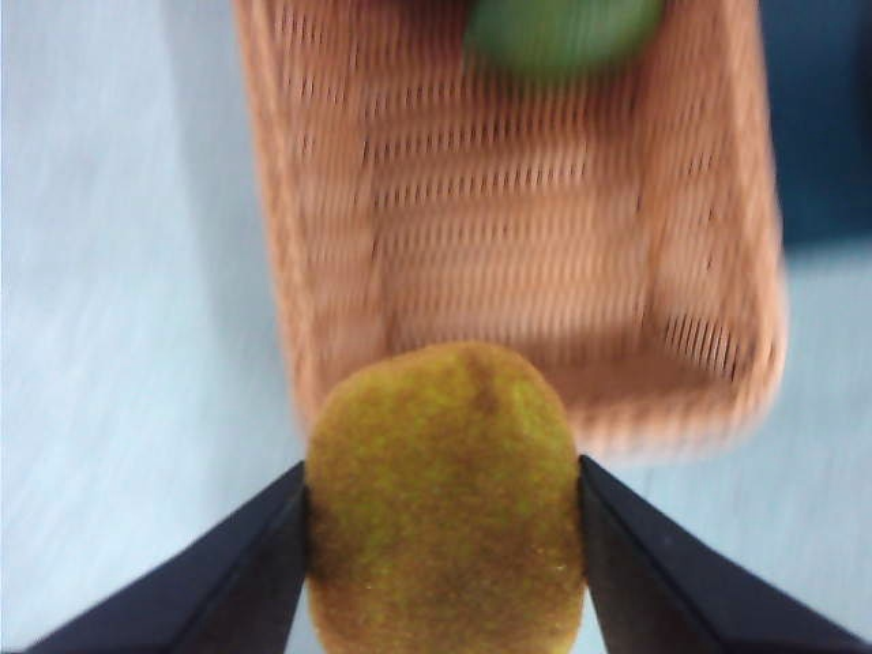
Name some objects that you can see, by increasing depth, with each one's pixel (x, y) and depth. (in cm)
1. green vegetable: [540, 40], 24.4 cm
2. orange plastic basket: [619, 233], 29.2 cm

